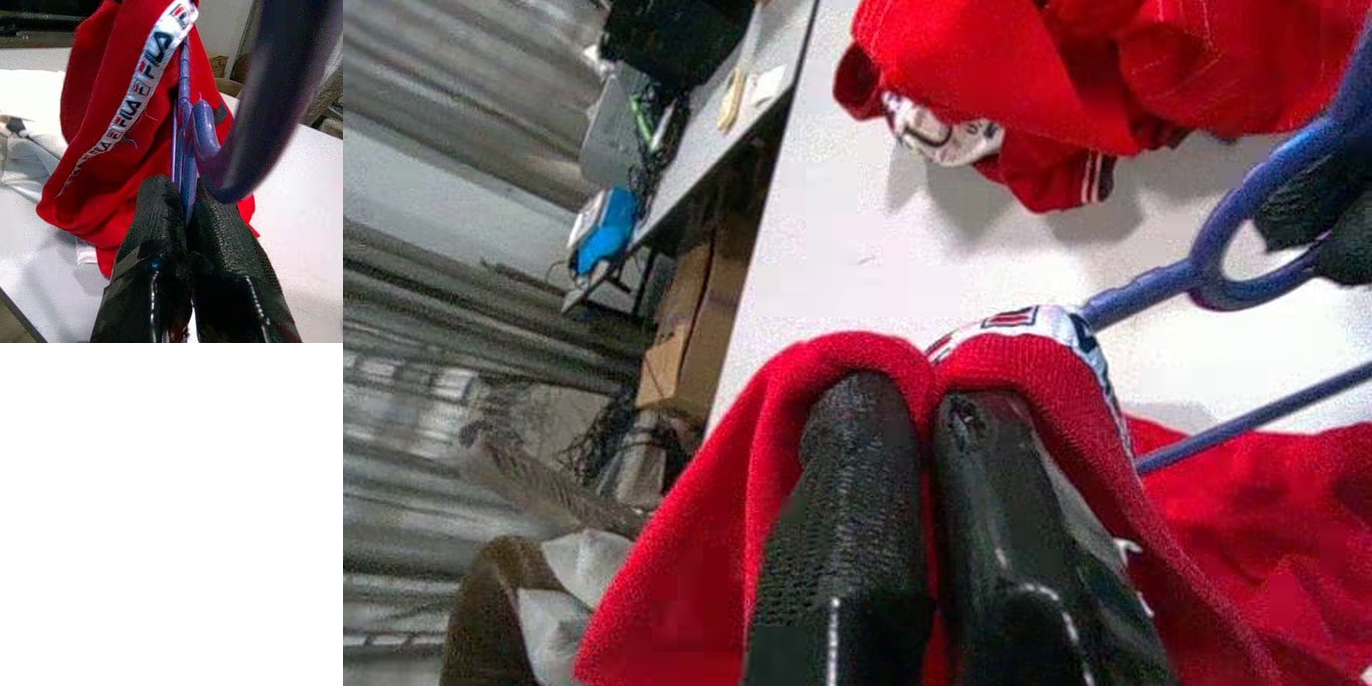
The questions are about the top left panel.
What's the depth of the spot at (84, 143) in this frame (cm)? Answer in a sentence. The range from the camera to the spot at (84, 143) is 16.9 cm.
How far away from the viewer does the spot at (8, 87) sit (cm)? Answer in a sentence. The camera is separated from the spot at (8, 87) by 50.5 cm.
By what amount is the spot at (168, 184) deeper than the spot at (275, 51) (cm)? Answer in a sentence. Taking the spot at (275, 51) as the reference, the spot at (168, 184) is farther away by 2.1 cm.
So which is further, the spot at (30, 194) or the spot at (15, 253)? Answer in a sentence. Of the two, the spot at (30, 194) and the spot at (15, 253), the farther is the spot at (30, 194).
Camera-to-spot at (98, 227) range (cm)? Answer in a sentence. The spot at (98, 227) has a depth from the camera of 24.4 cm.
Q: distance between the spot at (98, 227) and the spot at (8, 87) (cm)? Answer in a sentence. Taking depth into account, the spot at (98, 227) and the spot at (8, 87) are 40.0 cm apart.
